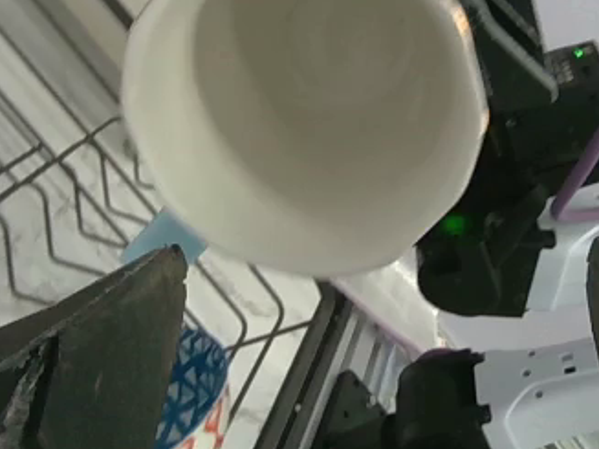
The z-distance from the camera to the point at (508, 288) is 38.6 cm.
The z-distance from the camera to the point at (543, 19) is 66.6 cm.
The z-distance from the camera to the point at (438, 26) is 15.7 cm.
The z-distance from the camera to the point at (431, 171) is 17.0 cm.
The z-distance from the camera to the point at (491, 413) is 48.2 cm.
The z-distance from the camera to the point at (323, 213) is 18.7 cm.
